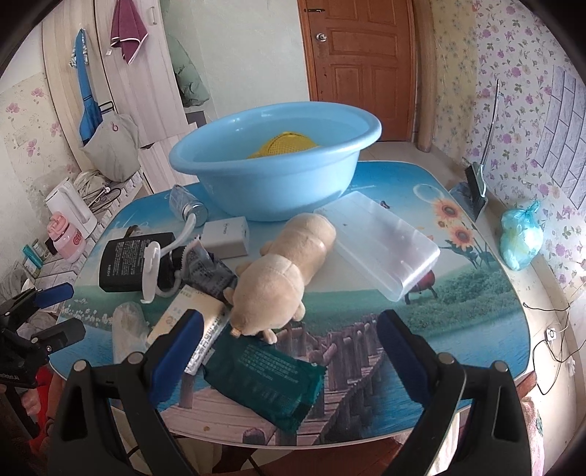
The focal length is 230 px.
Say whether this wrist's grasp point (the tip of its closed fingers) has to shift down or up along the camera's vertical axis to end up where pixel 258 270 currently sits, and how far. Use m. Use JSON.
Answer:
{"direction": "up", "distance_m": 0.021}

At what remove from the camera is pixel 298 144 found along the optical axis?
0.887 feet

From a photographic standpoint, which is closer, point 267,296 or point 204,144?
point 267,296

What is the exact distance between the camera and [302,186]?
19.7 cm

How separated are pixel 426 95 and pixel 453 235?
1.686 metres

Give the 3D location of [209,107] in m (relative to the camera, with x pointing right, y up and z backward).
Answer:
(-0.560, 0.971, -1.269)

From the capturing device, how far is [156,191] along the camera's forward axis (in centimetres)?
99.2

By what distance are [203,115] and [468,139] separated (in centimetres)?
171.0

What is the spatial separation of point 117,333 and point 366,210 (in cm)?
25.2

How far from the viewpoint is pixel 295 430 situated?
4.13 inches

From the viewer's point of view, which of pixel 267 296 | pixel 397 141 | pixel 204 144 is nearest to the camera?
pixel 267 296

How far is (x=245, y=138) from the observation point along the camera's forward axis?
0.329 m

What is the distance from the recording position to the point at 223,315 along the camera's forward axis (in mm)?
157

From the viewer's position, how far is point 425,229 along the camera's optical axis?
21.4cm

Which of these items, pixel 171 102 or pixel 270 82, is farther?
pixel 270 82

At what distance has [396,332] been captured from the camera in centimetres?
8.5

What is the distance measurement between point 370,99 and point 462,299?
1715 millimetres

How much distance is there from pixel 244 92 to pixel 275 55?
0.349 m

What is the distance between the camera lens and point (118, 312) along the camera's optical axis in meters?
0.155

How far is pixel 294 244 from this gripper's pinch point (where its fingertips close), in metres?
0.051

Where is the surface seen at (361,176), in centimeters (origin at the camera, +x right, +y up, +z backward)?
(10.2, 10.2, -30.0)

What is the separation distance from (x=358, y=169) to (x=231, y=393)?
0.320 meters

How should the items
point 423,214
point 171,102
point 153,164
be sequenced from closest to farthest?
1. point 423,214
2. point 171,102
3. point 153,164

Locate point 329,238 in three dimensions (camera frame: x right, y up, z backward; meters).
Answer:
(0.030, 0.007, -0.171)

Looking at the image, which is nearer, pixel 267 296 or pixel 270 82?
pixel 267 296

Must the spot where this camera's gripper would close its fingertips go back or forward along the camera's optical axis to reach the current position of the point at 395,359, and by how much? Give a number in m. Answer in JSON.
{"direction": "back", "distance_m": 0.046}

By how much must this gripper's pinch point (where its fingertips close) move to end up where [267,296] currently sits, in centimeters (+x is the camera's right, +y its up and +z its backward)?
(-1.5, 0.7, 0.0)
